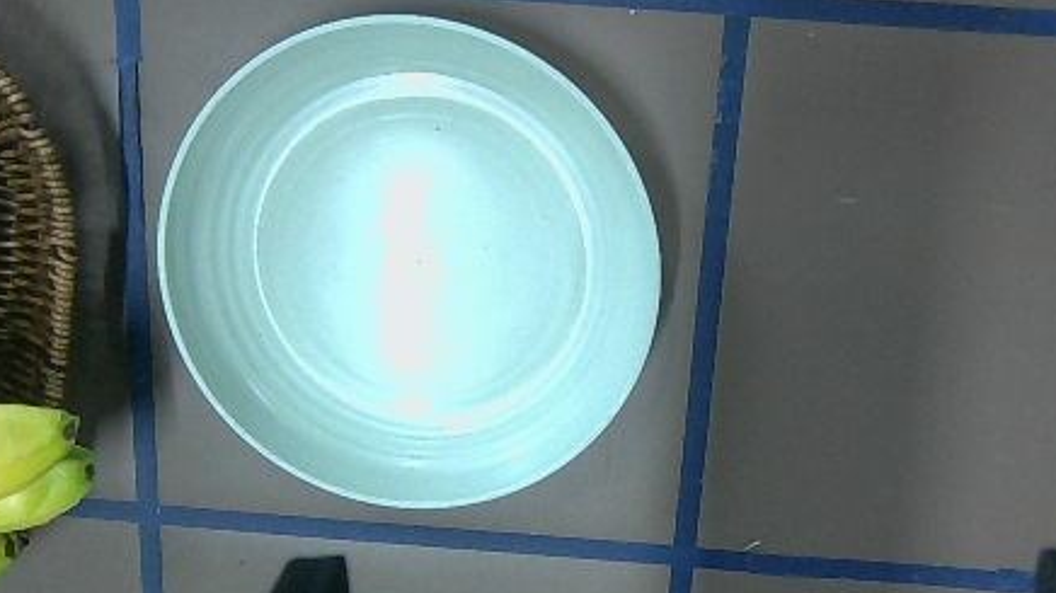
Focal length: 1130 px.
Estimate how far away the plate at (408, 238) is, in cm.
43.9
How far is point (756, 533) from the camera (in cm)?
49.2
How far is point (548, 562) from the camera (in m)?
0.500
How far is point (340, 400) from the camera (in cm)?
47.1
